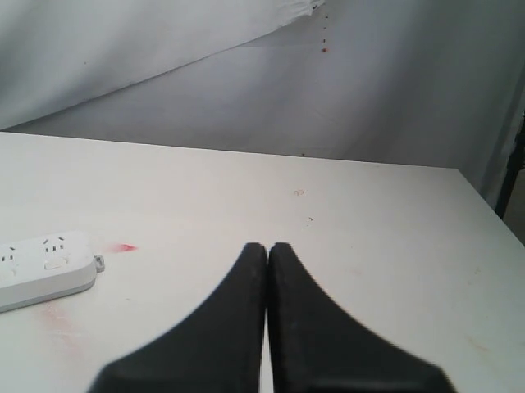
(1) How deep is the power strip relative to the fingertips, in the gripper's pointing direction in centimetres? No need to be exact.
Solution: approx. 21 cm
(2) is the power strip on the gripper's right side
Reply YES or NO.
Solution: NO
